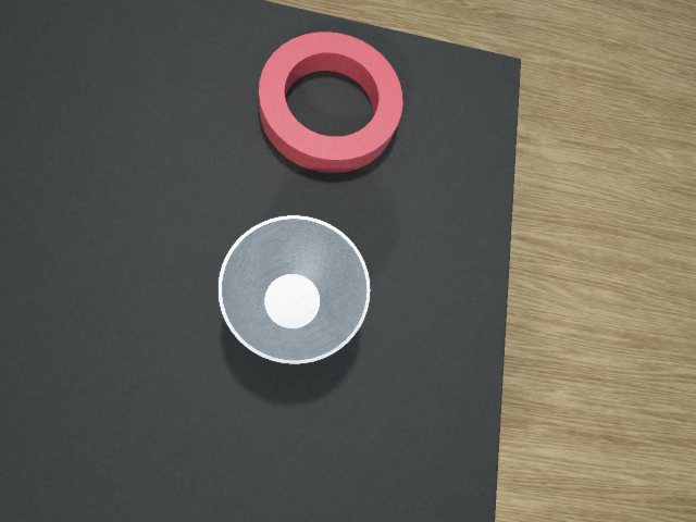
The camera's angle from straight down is 17 deg.
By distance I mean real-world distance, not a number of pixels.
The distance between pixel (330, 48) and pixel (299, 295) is 20.5 cm.
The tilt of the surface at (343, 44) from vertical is 90 deg.
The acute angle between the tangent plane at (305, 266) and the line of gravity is 38 deg.
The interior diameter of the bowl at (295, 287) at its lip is 9.5 cm.
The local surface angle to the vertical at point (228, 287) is 21 deg.
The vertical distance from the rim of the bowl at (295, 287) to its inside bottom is 4.8 cm.
